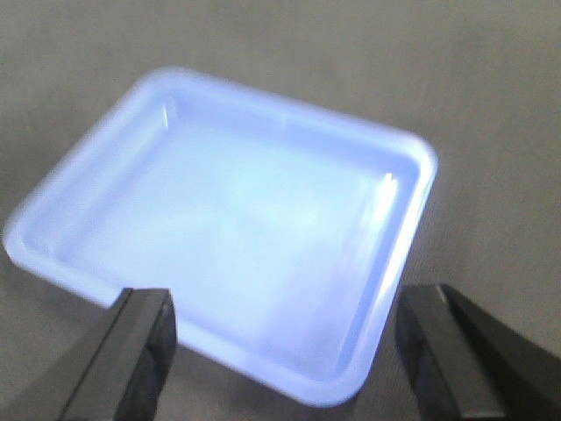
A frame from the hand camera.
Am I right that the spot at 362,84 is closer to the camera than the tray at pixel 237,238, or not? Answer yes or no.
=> no
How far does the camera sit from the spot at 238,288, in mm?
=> Its depth is about 378 millimeters.
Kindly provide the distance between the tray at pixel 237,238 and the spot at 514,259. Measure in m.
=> I'd say 0.245 meters.
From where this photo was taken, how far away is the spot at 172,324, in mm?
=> It's 115 millimeters away.
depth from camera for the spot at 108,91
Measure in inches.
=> I'd estimate 22.3 inches.
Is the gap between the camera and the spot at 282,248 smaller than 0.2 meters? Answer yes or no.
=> no
